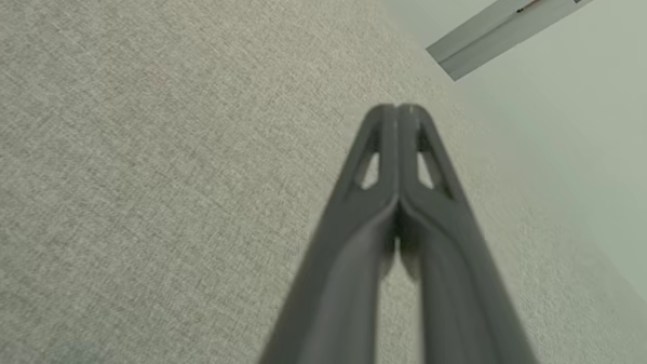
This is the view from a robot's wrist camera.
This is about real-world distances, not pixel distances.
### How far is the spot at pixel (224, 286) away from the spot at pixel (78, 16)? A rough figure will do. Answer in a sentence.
The straight-line distance between the spot at pixel (224, 286) and the spot at pixel (78, 16) is 12 cm.

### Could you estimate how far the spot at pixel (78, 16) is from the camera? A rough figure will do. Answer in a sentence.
By my estimate, the spot at pixel (78, 16) is 20 cm from the camera.

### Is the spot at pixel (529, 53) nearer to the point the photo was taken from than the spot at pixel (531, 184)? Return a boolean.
false

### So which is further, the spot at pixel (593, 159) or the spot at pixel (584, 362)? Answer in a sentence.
Between the spot at pixel (593, 159) and the spot at pixel (584, 362), the more distant from the lens is the spot at pixel (593, 159).

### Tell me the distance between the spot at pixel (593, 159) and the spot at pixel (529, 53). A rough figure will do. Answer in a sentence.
The straight-line distance between the spot at pixel (593, 159) and the spot at pixel (529, 53) is 23 cm.

